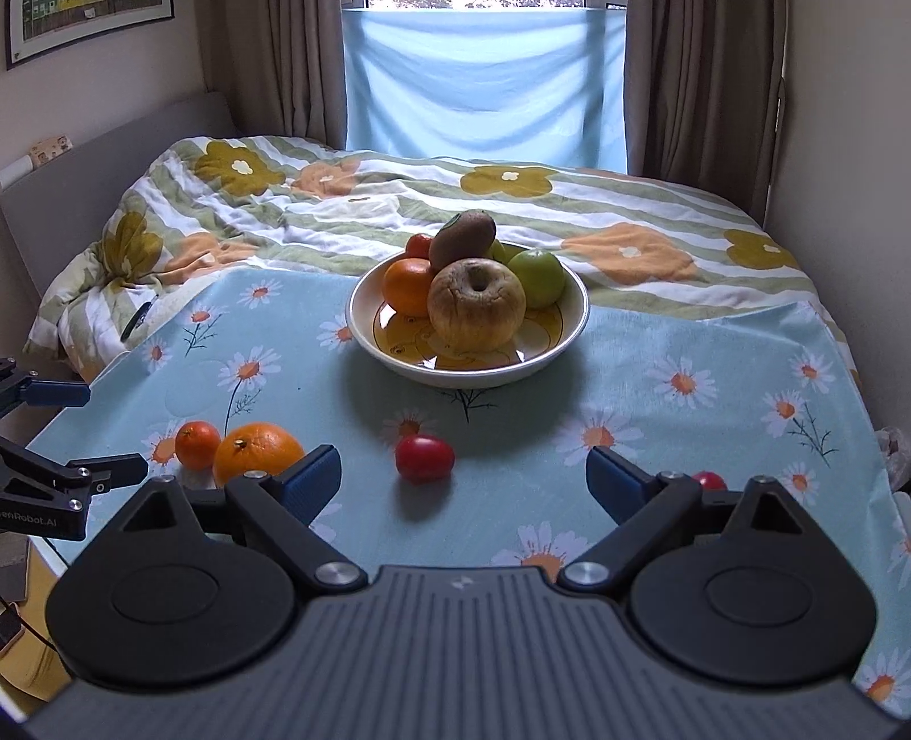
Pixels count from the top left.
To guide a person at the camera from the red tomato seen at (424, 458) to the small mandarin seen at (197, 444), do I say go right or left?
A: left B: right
A
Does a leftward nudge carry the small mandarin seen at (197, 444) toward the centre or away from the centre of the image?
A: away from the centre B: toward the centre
A
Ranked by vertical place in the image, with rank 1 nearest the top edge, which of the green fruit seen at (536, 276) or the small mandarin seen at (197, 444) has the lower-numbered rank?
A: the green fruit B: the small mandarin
A
